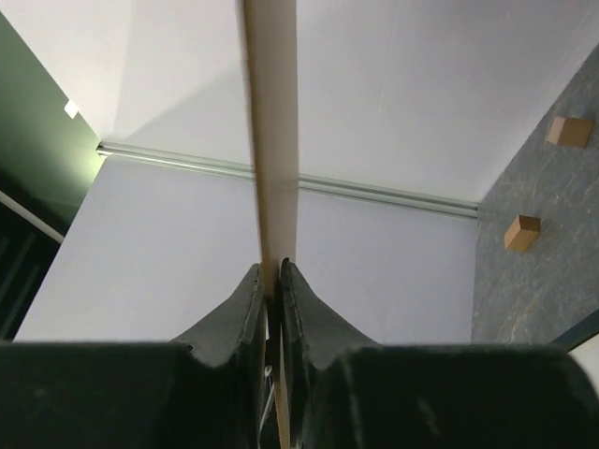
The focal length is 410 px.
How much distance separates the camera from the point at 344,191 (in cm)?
94.5

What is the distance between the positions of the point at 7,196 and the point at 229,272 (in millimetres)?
1662

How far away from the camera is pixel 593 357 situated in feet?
1.24

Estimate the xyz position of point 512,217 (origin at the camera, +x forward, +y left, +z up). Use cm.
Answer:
(64.8, -33.2, 1.1)

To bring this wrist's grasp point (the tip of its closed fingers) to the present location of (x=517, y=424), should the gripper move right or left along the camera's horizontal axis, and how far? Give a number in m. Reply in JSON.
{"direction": "right", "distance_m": 0.026}

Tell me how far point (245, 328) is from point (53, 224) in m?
2.51

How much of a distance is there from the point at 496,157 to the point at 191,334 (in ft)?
2.55

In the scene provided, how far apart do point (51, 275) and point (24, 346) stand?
3.360ft

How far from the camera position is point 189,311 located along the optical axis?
2.784 feet

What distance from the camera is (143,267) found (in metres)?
0.90

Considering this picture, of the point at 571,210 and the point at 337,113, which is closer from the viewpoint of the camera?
the point at 571,210

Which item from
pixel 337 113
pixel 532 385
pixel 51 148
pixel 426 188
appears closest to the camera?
pixel 532 385

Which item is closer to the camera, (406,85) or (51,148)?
(406,85)

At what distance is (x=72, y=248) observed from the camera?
3.015ft

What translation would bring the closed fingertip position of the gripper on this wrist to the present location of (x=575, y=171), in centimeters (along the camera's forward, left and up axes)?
(33.2, -32.7, 7.8)

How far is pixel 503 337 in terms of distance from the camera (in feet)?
1.95

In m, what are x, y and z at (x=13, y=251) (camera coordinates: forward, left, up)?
(2.015, 1.491, -0.139)

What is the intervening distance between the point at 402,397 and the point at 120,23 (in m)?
0.79

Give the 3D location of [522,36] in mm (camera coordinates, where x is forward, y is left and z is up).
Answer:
(532, -286, 242)

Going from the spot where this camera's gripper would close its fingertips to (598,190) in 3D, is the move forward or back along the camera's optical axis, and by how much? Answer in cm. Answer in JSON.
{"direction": "forward", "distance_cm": 27.9}

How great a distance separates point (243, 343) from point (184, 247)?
875 millimetres

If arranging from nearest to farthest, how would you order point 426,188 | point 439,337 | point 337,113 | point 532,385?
point 532,385, point 337,113, point 439,337, point 426,188

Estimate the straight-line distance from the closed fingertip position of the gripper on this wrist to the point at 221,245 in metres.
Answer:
0.78

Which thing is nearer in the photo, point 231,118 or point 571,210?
point 571,210

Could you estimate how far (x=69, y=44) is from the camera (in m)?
0.74

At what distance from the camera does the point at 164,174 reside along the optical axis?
99.7 cm

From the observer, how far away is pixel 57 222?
2.17 metres
